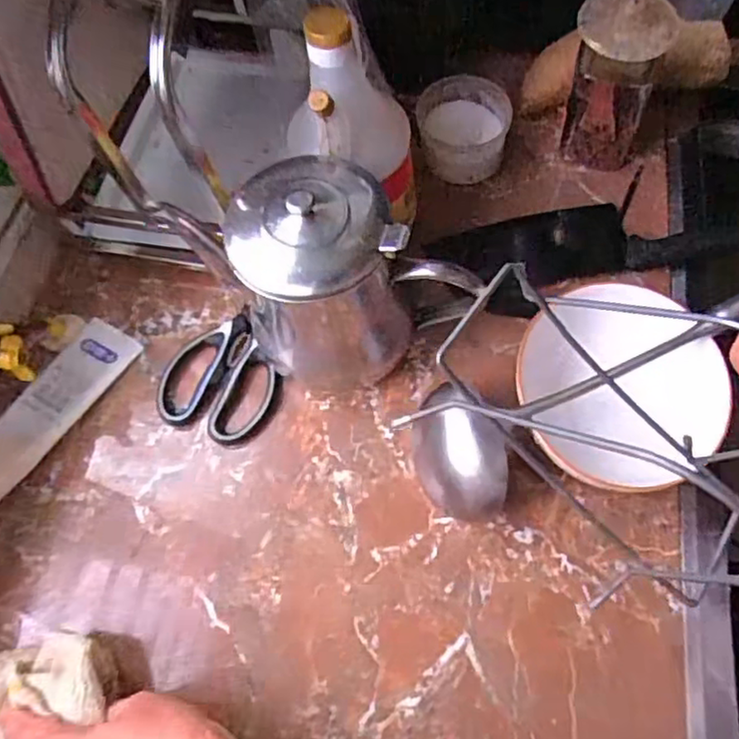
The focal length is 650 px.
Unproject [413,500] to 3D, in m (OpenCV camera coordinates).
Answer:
(0.033, 0.087, 0.478)

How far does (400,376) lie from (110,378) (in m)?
0.223

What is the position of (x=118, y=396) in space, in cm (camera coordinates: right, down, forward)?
(-18.9, 1.4, 53.0)

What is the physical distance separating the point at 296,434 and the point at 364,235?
0.612ft

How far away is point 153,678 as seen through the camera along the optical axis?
459 mm

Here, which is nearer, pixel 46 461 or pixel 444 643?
pixel 444 643

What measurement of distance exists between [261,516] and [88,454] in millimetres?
138

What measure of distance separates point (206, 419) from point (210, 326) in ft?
0.258

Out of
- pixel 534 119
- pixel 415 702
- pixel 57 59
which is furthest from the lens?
pixel 534 119

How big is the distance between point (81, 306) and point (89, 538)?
7.21 inches

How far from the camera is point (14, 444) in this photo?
505mm

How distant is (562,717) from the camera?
1.399 ft

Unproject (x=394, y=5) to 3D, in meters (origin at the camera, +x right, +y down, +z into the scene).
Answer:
(0.022, -0.334, 0.554)

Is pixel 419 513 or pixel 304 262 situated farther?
pixel 419 513

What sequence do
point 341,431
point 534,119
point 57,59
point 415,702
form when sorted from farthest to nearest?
point 534,119
point 341,431
point 415,702
point 57,59

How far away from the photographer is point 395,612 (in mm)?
458

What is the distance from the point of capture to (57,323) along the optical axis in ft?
1.771

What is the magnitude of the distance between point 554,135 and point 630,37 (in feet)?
0.496

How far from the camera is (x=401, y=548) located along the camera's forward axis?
47.0cm

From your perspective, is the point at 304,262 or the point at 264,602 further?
the point at 264,602

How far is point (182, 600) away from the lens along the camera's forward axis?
0.473 metres

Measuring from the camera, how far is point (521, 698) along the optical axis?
433 millimetres

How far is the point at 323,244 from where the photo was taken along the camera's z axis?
369mm
